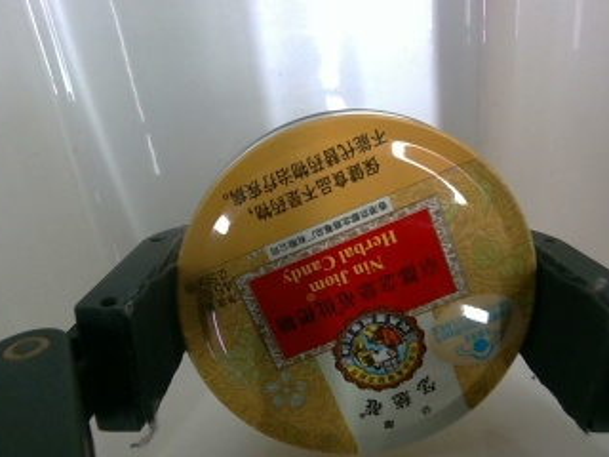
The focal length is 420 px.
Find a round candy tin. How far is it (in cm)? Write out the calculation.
Position in the image: (356, 256)
Edge pixels: (179, 281), (533, 281)
Apparent size = 533 - 179 = 354 px
Physical size ≈ 6.8 cm
Depth = focal length * physical size / apparent size = 420 * 6.8 / 354 = 8.1 cm
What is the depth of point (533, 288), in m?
0.081
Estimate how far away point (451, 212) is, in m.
0.076
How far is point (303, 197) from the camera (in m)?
0.074
